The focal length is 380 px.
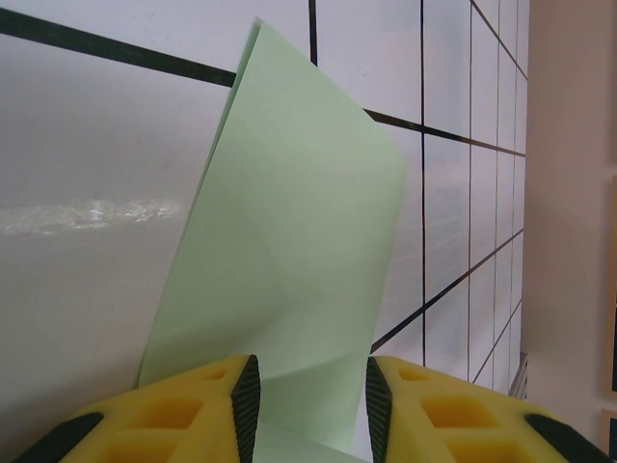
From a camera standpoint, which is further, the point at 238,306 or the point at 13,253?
the point at 238,306

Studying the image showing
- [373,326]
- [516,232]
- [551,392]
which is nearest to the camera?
[373,326]

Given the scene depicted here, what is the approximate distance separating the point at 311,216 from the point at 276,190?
0.064 ft

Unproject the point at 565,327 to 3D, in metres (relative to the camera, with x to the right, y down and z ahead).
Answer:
(0.394, 0.143, 0.575)

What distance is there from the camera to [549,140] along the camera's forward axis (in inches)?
21.35

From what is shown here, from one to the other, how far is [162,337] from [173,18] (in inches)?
2.77

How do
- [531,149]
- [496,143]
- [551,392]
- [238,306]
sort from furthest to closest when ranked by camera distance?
[551,392], [531,149], [496,143], [238,306]

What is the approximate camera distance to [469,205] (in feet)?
0.944

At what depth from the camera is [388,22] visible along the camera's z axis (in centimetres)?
16.7

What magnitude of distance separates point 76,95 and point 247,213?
1.88 inches

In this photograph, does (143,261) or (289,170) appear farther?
(289,170)

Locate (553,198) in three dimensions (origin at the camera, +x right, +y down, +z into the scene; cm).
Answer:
(36.1, -5.2, 55.2)

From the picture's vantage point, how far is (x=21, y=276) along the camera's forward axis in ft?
0.207

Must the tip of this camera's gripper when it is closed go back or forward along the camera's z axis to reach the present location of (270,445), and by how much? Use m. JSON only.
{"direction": "forward", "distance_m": 0.020}

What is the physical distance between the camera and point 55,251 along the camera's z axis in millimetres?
67

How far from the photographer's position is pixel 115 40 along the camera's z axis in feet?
0.242

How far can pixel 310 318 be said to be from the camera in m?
0.129

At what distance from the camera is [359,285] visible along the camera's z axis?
155 mm

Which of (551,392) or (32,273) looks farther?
(551,392)

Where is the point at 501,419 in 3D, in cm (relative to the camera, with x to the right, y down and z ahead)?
(3.2, 3.0, 6.2)

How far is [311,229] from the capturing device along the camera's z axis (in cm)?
12.8

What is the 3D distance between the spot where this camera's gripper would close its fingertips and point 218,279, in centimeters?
3.3

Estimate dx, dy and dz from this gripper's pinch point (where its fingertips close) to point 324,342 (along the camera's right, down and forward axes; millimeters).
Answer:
(5, 5, 43)

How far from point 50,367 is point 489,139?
0.356 m

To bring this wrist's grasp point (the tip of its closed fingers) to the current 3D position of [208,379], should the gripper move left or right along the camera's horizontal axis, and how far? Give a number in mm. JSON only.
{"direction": "left", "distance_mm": 22}

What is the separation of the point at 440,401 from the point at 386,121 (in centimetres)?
12.9
